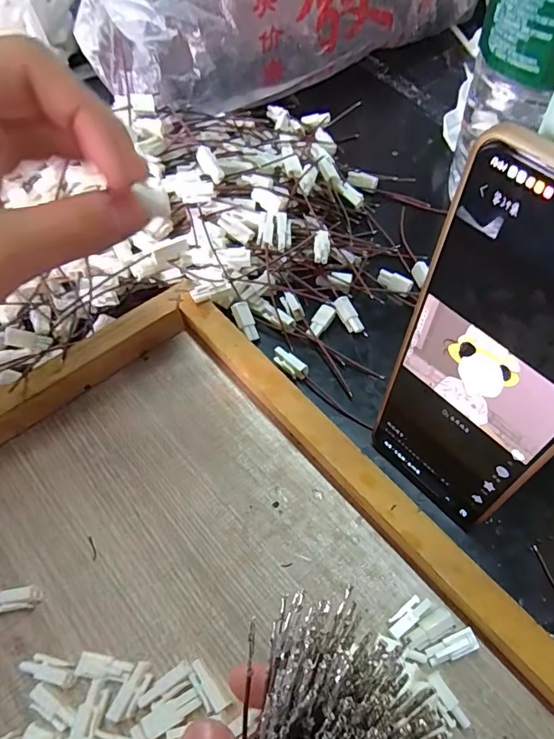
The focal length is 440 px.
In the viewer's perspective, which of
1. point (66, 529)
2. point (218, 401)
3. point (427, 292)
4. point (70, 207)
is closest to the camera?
point (427, 292)

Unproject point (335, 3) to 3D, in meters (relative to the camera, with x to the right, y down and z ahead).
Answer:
(0.058, -0.299, 0.446)

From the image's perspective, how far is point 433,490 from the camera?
225mm

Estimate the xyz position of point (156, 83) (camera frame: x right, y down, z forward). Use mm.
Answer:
(-90, -219, 431)

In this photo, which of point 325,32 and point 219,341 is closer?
point 219,341

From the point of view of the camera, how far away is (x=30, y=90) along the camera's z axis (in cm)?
18.8

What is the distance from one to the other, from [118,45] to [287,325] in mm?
319

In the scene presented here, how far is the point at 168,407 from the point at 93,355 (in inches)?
2.16

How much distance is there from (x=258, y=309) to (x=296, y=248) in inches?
1.98

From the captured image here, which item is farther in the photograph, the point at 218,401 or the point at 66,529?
the point at 218,401

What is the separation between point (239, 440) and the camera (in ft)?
0.876

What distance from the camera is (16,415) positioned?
0.922ft

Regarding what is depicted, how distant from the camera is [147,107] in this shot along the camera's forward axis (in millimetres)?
378

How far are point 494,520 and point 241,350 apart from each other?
0.181 metres

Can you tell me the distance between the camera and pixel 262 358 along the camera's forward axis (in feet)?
0.909

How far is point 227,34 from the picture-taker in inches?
16.36

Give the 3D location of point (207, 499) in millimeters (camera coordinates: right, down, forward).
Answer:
(-38, 78, 245)

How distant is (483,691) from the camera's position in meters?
0.168

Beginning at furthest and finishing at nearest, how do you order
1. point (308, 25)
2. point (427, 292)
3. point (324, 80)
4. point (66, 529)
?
point (324, 80)
point (308, 25)
point (66, 529)
point (427, 292)

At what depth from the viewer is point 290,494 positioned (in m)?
0.242

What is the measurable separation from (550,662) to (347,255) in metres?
0.290

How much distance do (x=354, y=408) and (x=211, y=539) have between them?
117mm

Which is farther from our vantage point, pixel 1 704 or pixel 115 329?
pixel 115 329
